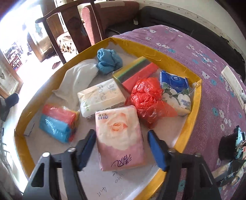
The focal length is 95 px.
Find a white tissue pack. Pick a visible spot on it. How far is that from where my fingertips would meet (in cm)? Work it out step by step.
Where the fingertips would meet: at (122, 132), depth ≈ 12.9 cm
White tissue pack: at (101, 98), depth ≈ 13.0 cm
Forward = object depth - fingertip depth = 13.0 - 12.9 = 0.1 cm
Right of the fingertips ≈ -3.0 cm
Down from the fingertips ≈ -4.7 cm
Distance = √(forward² + right² + down²) = √(0.1² + (-3.0)² + (-4.7)²) = 5.6 cm
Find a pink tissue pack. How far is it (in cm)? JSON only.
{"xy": [119, 138], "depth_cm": 10.1}
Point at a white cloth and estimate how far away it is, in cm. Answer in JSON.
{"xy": [76, 80], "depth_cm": 14.6}
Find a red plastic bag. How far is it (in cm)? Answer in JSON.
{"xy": [146, 98], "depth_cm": 11.7}
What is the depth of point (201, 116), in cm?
13.3
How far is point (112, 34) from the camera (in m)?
0.933
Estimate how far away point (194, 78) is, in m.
0.130
